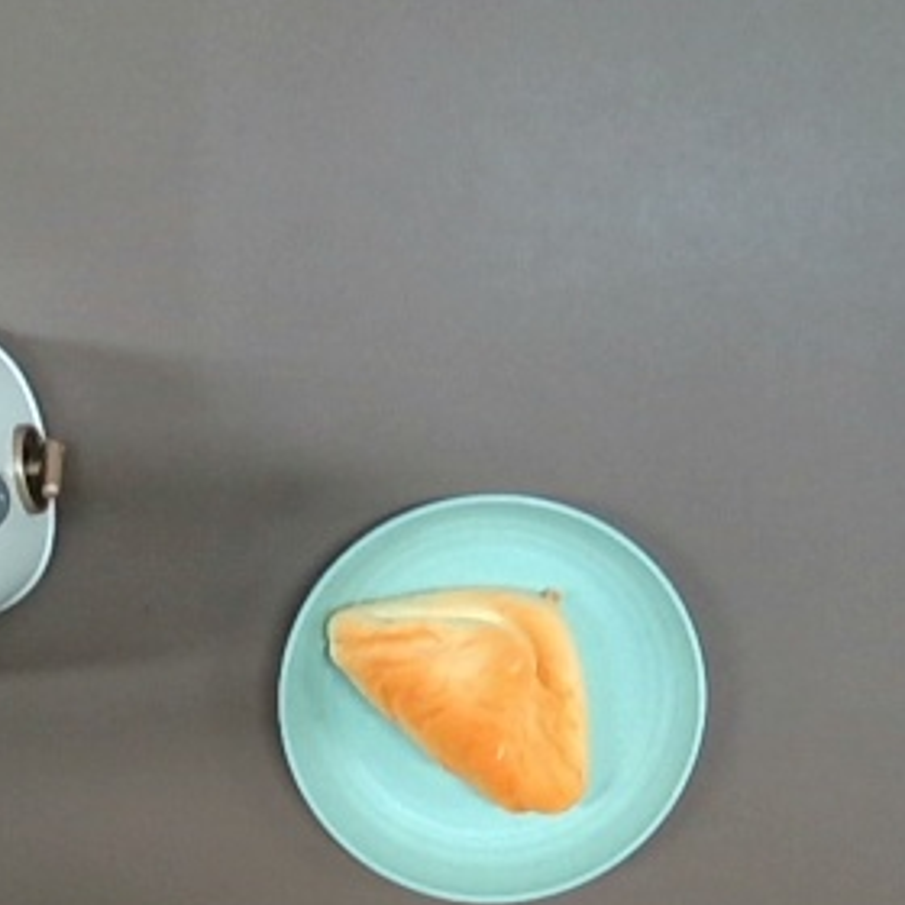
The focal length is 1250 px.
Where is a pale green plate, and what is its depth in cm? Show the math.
Location: (408, 819)
Opposite edges: (279, 699), (706, 699)
Apparent span = 706 - 279 = 427 px
Physical span ≈ 20.2 cm
Depth = focal length × physical span / apparent span = 1250 × 20.2 / 427 = 59.1 cm
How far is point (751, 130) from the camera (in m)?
0.556
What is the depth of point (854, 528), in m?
0.592
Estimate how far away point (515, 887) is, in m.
0.612
